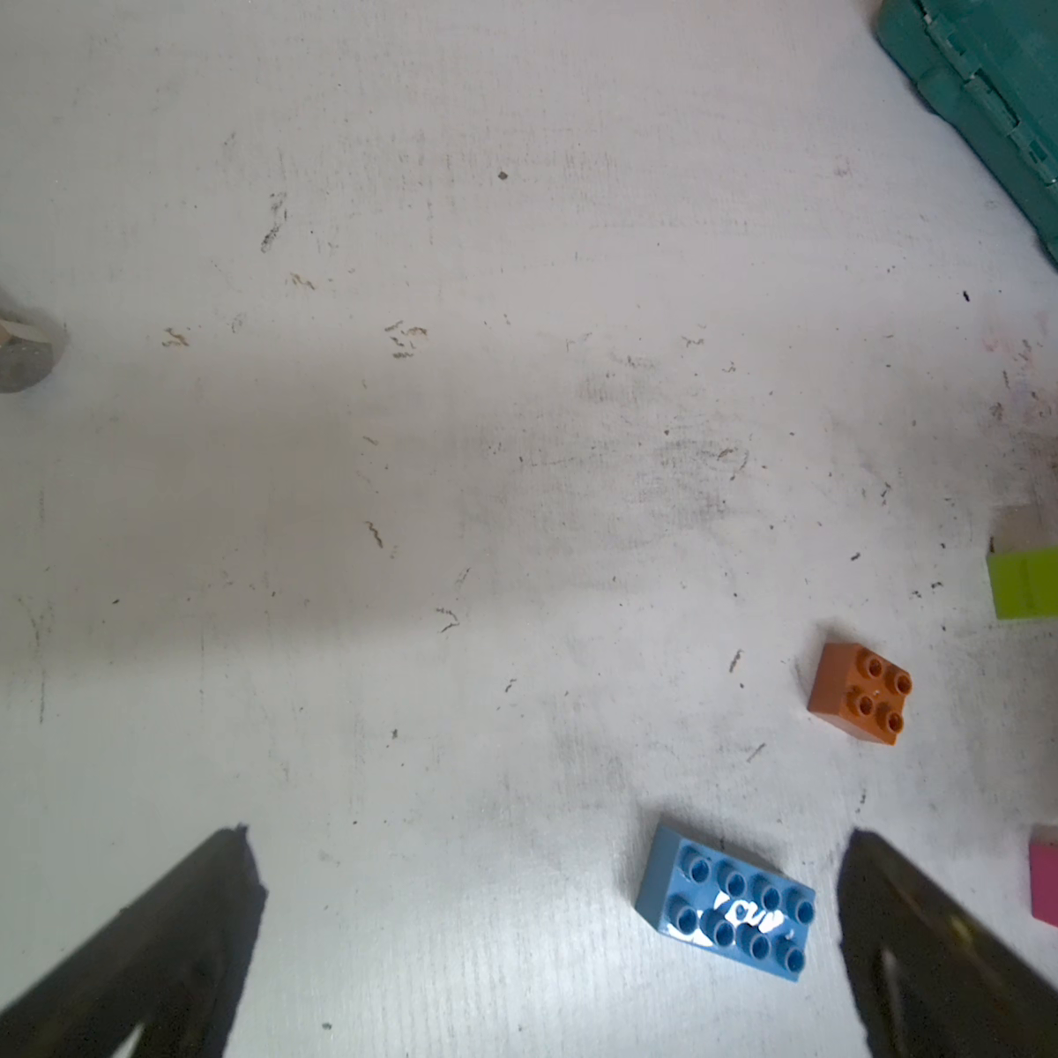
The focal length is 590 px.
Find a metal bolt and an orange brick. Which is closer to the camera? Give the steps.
Metal bolt: pixel (6, 350), depth ≈ 18.8 cm
Orange brick: pixel (859, 696), depth ≈ 25.0 cm
Compare the depths: 18.8 < 25.0
Closer: metal bolt
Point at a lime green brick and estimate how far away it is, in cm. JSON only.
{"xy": [1053, 582], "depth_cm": 29.0}
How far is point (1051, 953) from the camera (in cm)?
28.5
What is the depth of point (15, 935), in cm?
17.8
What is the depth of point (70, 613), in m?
0.196
